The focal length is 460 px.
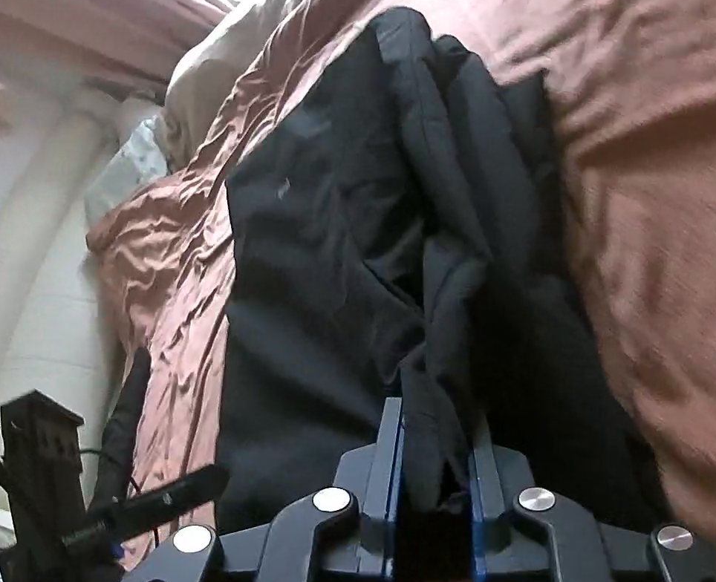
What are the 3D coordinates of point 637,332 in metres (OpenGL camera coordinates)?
(0.089, -0.014, -0.128)

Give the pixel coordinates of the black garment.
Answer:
[365,240]

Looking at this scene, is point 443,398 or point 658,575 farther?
point 443,398

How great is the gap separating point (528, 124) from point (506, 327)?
10.6cm

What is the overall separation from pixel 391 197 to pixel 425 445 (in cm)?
10.0

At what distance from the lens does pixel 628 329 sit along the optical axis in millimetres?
132

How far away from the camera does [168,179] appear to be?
3.567 ft

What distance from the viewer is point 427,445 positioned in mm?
103

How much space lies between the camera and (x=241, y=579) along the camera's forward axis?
2.63 inches

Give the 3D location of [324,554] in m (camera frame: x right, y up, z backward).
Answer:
(-0.008, -0.046, -0.072)

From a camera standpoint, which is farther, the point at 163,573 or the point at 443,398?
the point at 443,398

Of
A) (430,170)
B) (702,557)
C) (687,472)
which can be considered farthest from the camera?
(430,170)

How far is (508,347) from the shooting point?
128 mm

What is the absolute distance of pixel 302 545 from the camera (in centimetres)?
6.9

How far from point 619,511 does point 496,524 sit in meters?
0.061

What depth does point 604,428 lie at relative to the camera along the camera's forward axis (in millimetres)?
114

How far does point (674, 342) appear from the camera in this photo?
115 millimetres
